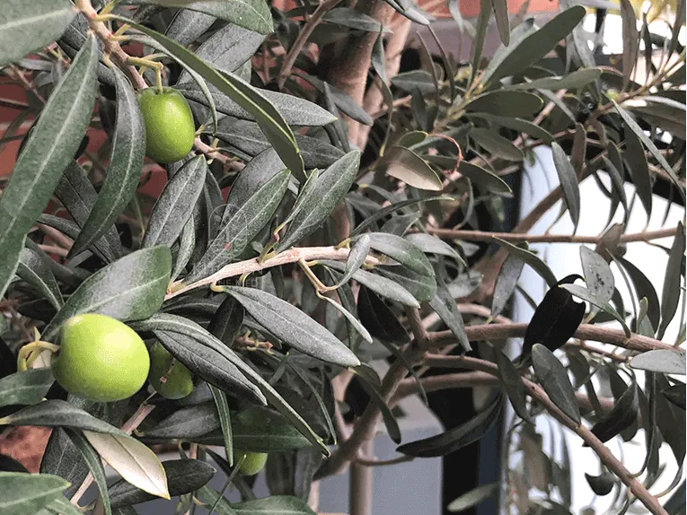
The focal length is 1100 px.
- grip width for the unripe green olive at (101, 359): 2.0 cm
